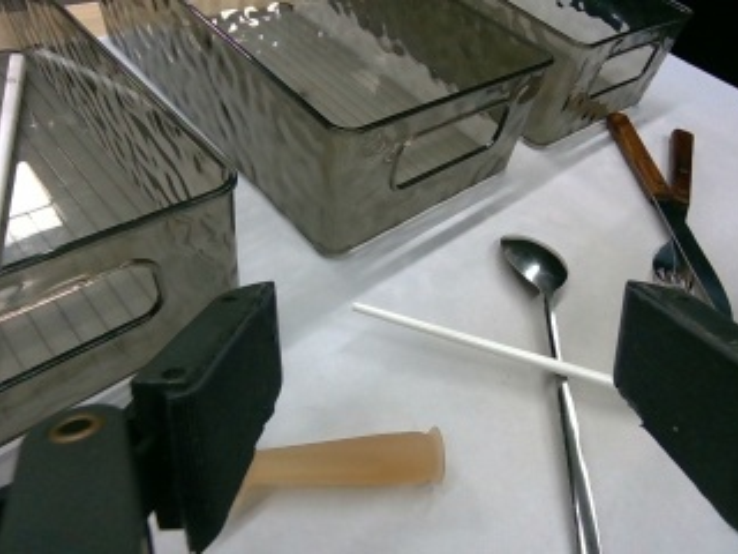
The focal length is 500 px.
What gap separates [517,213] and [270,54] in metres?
0.22

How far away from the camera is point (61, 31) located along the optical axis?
9.59 inches

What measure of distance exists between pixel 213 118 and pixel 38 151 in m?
0.09

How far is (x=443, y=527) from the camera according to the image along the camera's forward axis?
0.586 feet

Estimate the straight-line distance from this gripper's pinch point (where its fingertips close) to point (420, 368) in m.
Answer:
0.11

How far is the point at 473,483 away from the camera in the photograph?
0.19m

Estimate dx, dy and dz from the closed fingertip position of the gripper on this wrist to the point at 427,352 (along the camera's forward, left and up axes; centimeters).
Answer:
(11.4, -0.8, -2.6)

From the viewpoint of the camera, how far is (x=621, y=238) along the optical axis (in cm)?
29.5

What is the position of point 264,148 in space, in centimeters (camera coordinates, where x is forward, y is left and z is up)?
(25.2, 5.1, 6.3)

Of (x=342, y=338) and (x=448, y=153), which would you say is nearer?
(x=342, y=338)

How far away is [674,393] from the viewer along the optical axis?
0.260 feet

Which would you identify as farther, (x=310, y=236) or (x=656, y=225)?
(x=656, y=225)

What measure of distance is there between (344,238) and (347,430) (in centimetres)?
9.3

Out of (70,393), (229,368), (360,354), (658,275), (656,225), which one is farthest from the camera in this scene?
(656,225)

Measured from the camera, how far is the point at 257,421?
8.8 cm

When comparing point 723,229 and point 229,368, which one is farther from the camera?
point 723,229

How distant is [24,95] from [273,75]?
0.18m

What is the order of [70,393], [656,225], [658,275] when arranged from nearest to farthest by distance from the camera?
[70,393], [658,275], [656,225]

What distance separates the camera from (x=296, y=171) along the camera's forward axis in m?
0.24

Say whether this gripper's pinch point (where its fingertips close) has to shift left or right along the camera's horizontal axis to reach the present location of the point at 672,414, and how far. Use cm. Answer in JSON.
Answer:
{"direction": "right", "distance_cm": 3.2}

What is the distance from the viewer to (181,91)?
30.2 centimetres

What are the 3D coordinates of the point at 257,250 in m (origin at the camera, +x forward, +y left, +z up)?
(0.253, 0.055, 0.013)

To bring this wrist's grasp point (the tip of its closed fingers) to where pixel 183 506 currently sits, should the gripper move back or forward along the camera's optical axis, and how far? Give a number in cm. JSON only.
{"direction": "back", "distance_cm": 4.2}

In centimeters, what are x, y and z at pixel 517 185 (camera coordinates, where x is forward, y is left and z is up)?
(31.6, -9.6, 5.9)

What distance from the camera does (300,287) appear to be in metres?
0.24

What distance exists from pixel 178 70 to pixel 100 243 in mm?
179

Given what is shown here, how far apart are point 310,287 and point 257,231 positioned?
0.04m
